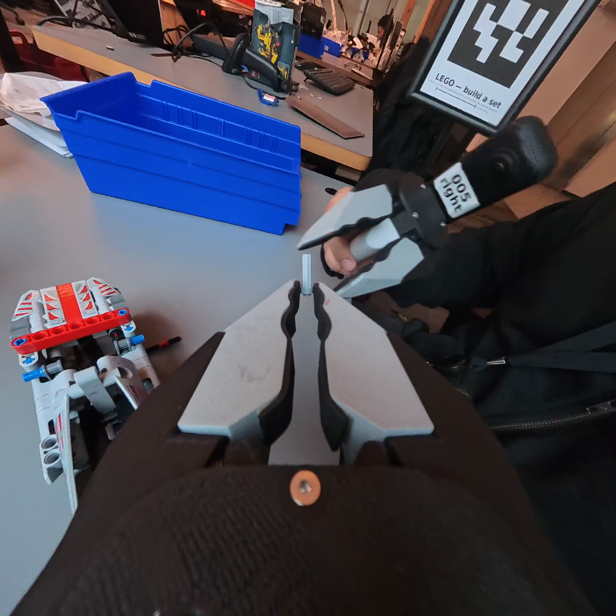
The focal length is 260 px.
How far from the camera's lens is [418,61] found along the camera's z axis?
1.088m

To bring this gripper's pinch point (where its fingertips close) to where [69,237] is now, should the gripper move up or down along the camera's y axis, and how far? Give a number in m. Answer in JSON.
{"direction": "up", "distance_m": 0.063}

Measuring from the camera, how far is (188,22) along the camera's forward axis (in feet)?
8.655

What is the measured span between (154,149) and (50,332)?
254 millimetres

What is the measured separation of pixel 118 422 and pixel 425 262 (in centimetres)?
25.3

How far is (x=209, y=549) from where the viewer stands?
0.042m

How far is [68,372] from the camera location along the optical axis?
14.8 centimetres

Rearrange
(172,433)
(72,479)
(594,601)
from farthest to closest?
(594,601) > (72,479) > (172,433)

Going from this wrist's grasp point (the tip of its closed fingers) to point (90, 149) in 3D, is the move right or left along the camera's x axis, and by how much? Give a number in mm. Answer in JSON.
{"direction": "left", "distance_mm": 255}

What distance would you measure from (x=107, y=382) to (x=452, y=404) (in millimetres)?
175

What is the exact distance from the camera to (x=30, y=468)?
0.162 meters

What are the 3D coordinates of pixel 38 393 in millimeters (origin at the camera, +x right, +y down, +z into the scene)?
(-159, 50, 152)

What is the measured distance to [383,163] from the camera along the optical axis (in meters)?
1.096

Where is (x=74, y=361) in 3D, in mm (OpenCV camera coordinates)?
(-150, 35, 166)

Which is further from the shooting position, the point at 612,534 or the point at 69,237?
the point at 69,237

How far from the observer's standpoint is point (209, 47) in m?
0.826

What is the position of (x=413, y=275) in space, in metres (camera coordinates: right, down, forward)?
(0.083, -0.025, 0.204)

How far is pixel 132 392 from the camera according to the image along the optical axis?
0.505 feet

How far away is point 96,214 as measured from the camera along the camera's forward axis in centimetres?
32.5

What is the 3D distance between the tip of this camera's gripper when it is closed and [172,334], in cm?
16.6

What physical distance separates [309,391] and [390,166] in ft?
3.690

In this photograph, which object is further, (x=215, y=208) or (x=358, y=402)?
(x=215, y=208)

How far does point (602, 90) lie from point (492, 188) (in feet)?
22.447

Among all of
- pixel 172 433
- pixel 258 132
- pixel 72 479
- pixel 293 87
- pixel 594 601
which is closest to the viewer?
pixel 172 433

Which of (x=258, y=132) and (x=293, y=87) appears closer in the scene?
(x=258, y=132)

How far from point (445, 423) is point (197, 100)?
1.856 ft

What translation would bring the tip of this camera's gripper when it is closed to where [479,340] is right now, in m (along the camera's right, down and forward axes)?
(0.207, 0.055, 0.159)
